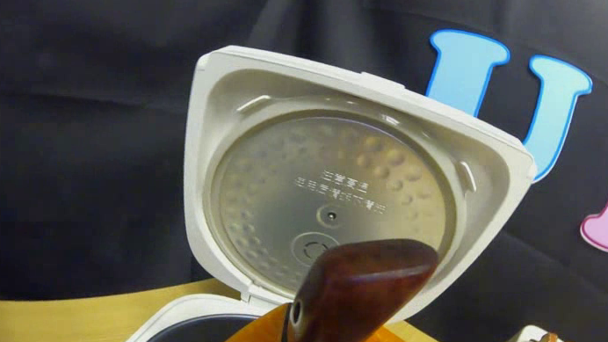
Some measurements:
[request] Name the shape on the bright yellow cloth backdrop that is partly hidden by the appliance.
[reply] The backdrop is black, not yellow; a light blue letter-like cutout.
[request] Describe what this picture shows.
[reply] A white rice cooker with its lid open stands on a wooden surface in front of a black cloth backdrop, with a glossy dark reddish-brown object in the foreground and blue and pink cutouts behind.
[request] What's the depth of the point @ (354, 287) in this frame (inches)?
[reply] 2.4
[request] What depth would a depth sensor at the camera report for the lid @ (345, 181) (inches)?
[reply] 7.0
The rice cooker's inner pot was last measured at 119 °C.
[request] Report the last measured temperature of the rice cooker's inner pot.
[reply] 119 °C
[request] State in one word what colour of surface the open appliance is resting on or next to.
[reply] Tan
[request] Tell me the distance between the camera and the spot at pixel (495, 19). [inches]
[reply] 13.6
